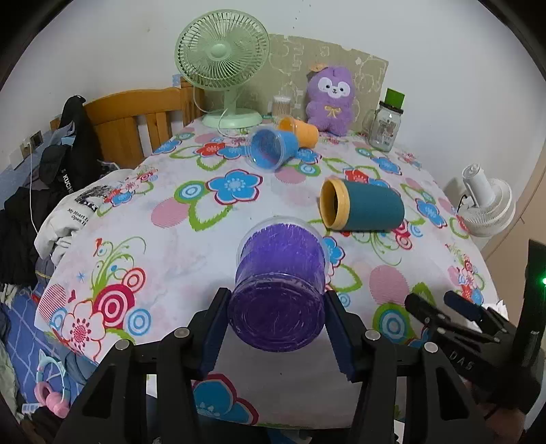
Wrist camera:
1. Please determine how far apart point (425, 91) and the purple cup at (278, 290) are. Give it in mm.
806
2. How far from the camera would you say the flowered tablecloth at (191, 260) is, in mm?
213
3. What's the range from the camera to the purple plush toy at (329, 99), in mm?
468
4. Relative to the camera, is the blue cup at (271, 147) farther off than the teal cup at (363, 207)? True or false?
true
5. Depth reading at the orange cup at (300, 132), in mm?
371
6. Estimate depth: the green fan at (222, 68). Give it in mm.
341
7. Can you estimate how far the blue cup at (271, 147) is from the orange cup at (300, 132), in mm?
70
